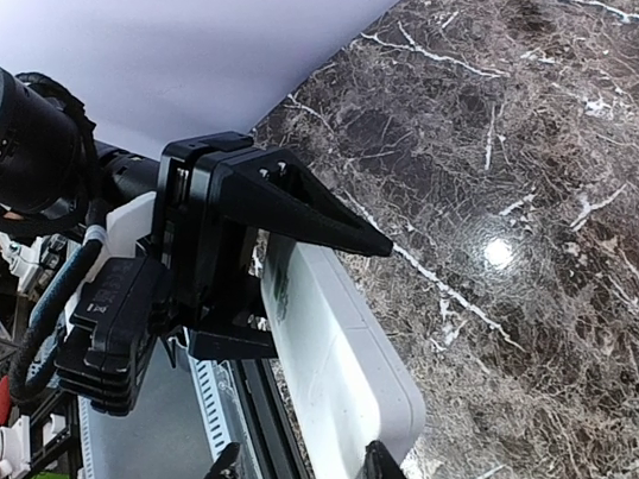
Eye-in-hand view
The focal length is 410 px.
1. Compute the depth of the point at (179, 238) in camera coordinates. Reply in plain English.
It's roughly 16.9 centimetres from the lens.
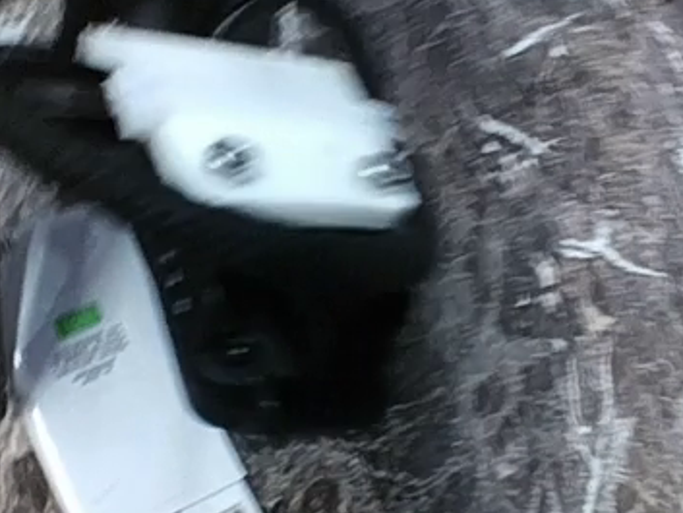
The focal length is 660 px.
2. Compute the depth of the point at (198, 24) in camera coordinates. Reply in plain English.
It's roughly 13.9 centimetres from the lens.
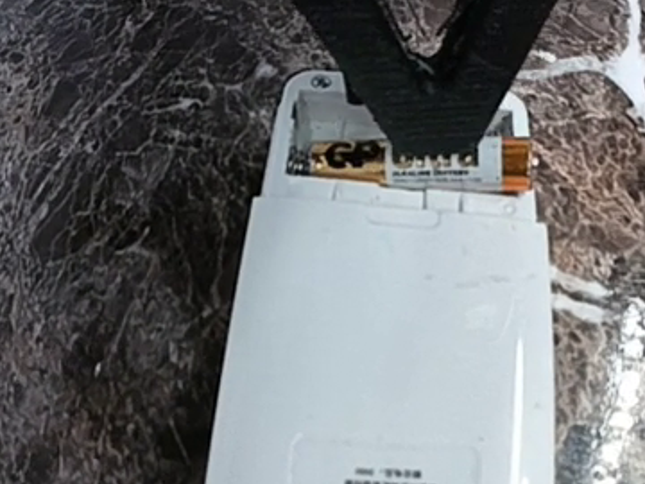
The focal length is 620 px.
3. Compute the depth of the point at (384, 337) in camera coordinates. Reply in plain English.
It's roughly 9.8 centimetres from the lens.
